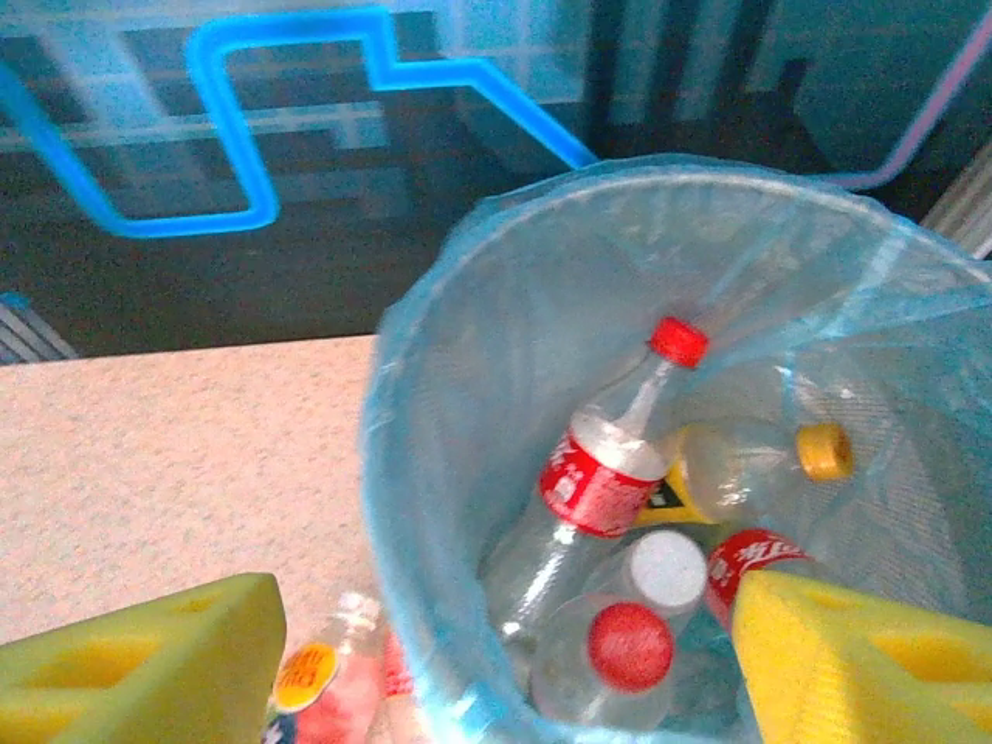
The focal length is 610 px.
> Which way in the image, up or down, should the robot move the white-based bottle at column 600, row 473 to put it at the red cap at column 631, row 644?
down
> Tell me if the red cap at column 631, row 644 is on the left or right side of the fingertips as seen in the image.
right
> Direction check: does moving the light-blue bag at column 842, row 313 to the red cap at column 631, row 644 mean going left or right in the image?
left
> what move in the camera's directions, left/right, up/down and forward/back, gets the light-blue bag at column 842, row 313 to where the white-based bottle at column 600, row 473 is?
10.3 centimetres left, 8.3 centimetres down and 5.9 centimetres forward
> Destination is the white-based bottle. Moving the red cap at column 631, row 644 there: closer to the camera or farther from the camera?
farther
